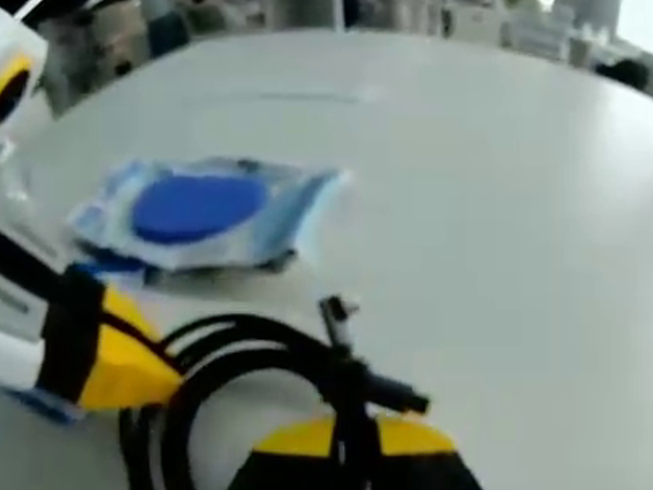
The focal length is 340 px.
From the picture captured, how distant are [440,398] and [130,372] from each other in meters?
0.126

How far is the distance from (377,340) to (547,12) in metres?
3.181

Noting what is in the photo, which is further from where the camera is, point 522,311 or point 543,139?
point 543,139

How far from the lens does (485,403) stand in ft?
0.419

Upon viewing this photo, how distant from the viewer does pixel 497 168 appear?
26.4 cm

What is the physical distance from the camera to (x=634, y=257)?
0.589ft

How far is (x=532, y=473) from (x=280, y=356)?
0.120 m

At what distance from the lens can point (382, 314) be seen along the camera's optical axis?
168 millimetres

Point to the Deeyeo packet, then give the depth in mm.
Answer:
[207, 212], 219 mm

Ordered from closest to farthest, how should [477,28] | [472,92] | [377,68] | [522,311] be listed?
[522,311] < [472,92] < [377,68] < [477,28]

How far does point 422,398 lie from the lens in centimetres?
10.7

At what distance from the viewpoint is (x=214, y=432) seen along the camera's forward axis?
12.8 centimetres

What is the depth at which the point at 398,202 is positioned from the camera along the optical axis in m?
0.233

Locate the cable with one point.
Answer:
(230, 343)

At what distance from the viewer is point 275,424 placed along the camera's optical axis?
13.0cm

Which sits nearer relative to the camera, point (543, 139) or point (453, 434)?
point (453, 434)

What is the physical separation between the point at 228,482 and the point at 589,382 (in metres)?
0.175

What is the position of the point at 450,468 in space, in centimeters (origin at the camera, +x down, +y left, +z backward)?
(5.5, -3.0, -6.7)

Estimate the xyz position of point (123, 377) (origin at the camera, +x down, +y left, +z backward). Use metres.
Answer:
(0.045, 0.073, -0.100)
